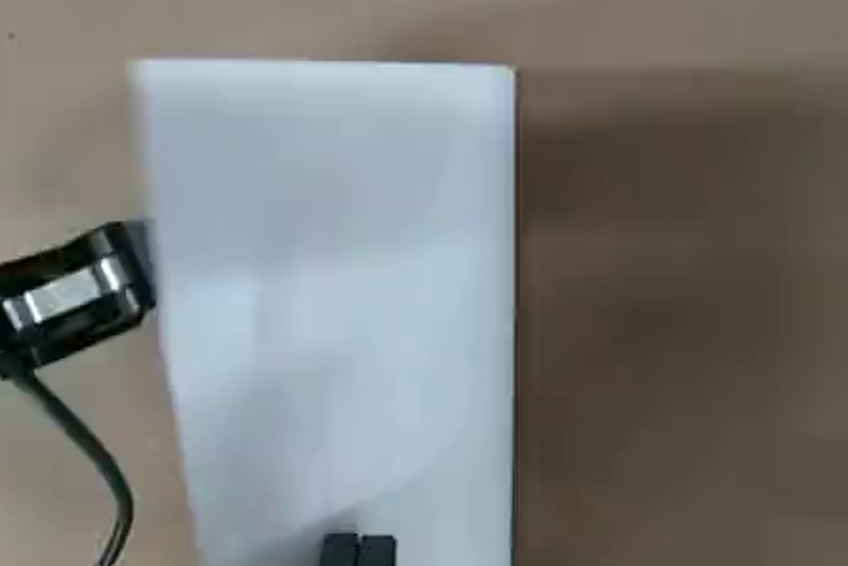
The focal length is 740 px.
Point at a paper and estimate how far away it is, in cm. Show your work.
Location: (334, 199)
Edge pixels: (323, 63), (323, 532)
Size in the image = 532 - 63 = 469 px
Real size ≈ 10.9 cm
Depth = focal length * real size / size in the image = 740 * 10.9 / 469 = 17.2 cm
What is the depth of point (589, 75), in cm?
21.3
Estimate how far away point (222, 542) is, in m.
0.169
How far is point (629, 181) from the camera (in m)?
0.214
